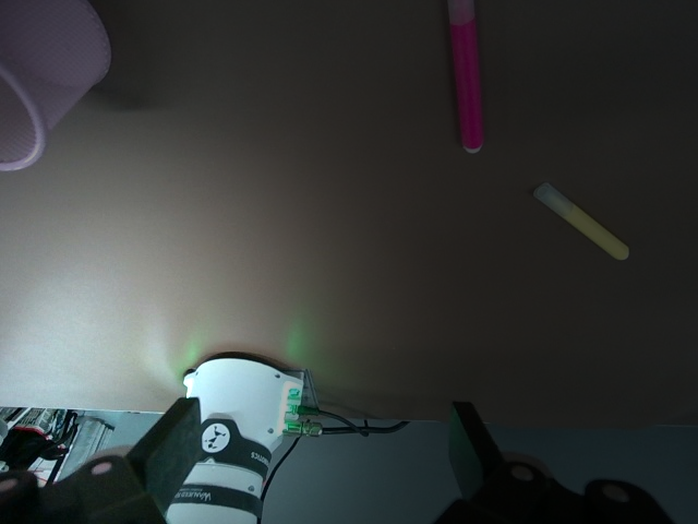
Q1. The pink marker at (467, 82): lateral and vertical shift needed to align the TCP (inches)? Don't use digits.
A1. Right by three inches; up by seven inches.

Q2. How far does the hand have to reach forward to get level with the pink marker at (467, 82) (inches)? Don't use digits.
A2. Five inches.

